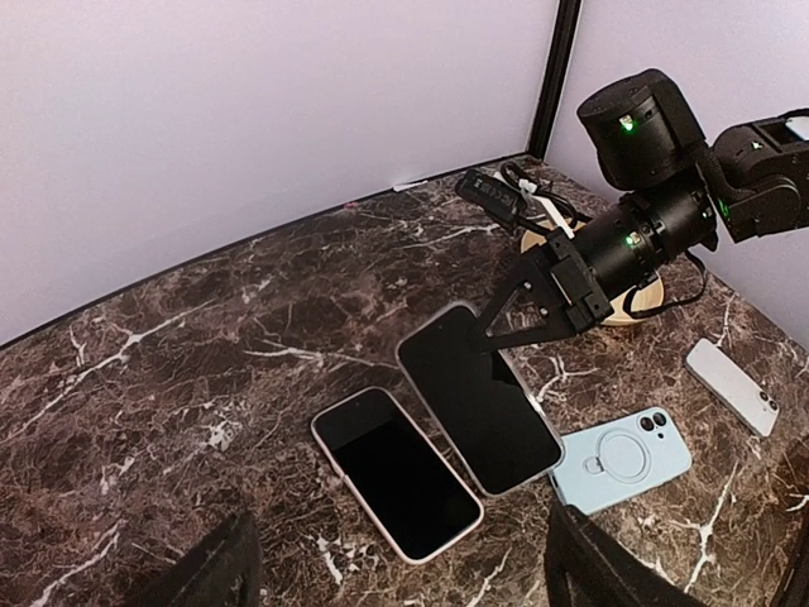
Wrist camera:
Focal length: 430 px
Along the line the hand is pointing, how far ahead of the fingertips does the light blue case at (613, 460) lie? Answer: 18.8 centimetres
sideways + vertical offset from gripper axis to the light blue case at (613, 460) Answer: 19.1 centimetres right, then 17.4 centimetres down
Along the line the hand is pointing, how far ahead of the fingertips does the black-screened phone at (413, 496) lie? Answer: 16.2 centimetres
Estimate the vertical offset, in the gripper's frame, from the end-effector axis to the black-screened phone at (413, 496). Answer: 17.1 centimetres down
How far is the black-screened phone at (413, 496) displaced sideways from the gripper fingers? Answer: 1.2 centimetres right
